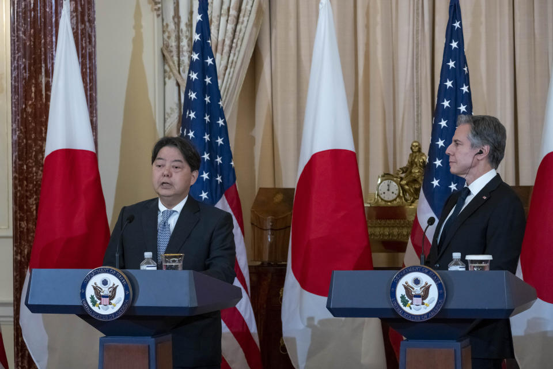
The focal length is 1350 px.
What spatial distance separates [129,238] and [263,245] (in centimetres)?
383

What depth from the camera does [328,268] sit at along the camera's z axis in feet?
23.8

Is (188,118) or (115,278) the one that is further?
(188,118)

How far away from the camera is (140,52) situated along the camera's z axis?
1037cm

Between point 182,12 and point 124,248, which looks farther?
point 182,12

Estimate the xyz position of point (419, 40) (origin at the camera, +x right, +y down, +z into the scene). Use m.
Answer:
(1.10, -1.11, 10.34)

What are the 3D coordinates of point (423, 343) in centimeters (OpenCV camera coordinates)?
(47, 51, 433)

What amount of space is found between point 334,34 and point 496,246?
2.95 meters

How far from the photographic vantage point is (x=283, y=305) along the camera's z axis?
7574mm

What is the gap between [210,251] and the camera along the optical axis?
17.4 feet

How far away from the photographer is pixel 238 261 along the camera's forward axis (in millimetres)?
7895

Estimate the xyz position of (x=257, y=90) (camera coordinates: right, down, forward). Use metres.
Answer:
(-0.15, -0.74, 10.70)

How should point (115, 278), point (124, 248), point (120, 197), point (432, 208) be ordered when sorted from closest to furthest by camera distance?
point (115, 278)
point (124, 248)
point (432, 208)
point (120, 197)

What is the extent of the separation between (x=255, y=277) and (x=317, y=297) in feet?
6.03

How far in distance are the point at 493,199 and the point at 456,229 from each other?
188 mm

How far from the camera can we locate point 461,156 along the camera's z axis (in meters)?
5.54

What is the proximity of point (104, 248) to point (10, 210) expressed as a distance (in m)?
2.43

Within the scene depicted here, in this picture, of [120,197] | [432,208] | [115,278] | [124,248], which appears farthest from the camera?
[120,197]

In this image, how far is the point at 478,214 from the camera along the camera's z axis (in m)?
5.32

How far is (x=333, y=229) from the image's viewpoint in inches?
288

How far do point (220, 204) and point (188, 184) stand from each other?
2577 millimetres

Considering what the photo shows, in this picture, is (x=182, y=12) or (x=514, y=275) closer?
(x=514, y=275)

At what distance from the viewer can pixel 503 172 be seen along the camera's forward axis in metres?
10.0
